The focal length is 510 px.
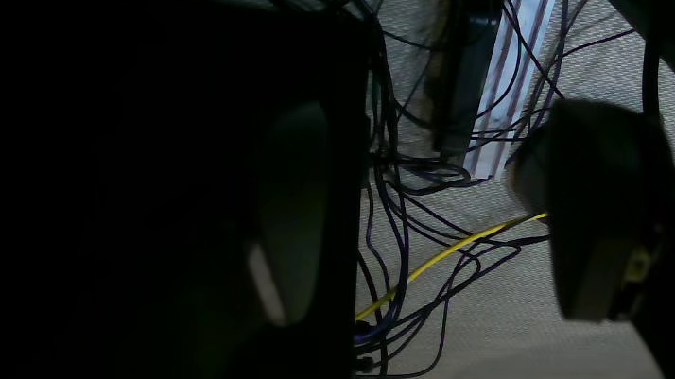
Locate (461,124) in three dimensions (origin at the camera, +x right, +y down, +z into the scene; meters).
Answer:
(0.164, -0.086, 0.662)

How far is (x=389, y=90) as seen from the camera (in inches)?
26.78

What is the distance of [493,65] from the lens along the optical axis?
0.611 metres

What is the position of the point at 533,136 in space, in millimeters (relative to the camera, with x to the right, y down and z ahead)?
(270, -73, 675)

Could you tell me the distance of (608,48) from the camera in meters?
0.606

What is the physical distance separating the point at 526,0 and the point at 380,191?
1.104 ft

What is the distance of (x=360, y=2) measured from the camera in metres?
0.622

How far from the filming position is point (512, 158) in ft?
2.354

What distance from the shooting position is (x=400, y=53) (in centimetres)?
65.0

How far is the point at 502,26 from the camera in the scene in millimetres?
585

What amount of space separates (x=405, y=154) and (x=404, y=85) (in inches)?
4.10

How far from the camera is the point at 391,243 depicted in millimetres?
809

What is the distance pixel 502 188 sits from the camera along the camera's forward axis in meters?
0.752

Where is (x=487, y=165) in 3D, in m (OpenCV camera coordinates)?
(0.213, -0.033, 0.710)

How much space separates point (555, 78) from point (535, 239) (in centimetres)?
28.6
